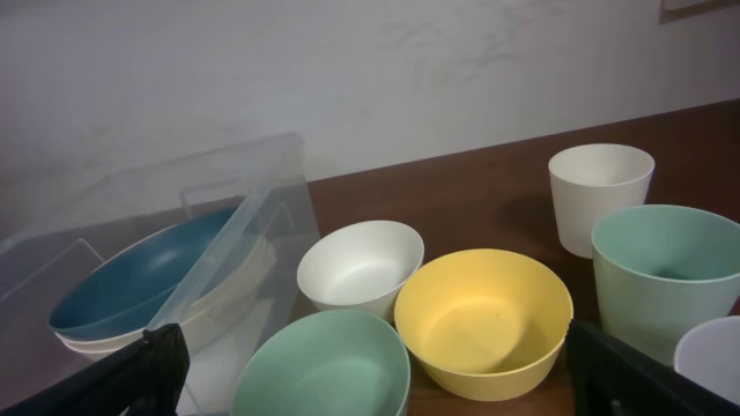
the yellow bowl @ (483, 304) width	12 cm
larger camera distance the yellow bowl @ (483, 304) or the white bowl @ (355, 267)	the white bowl
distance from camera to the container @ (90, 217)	44 cm
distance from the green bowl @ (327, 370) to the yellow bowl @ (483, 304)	14 cm
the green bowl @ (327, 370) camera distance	30 cm
